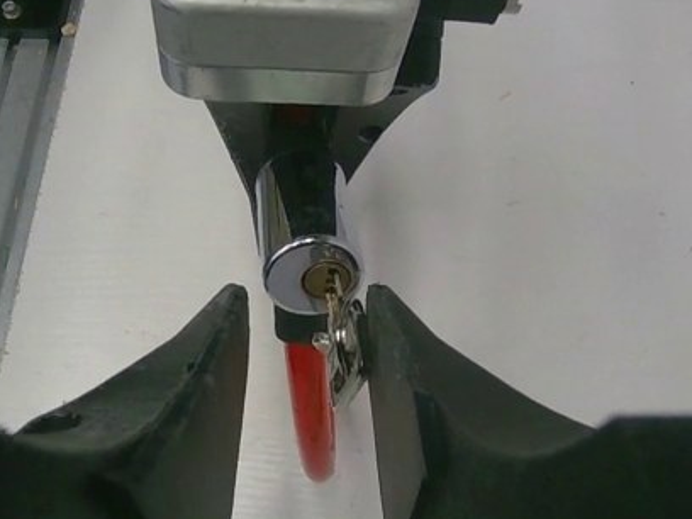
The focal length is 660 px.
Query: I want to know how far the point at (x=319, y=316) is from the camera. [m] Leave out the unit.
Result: 0.18
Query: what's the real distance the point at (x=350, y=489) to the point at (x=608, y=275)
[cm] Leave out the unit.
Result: 20
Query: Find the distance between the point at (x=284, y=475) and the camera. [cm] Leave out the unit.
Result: 36
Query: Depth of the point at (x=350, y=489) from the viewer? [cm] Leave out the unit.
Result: 36
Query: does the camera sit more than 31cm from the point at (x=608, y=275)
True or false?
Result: true
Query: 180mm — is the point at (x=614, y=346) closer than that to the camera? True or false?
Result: false
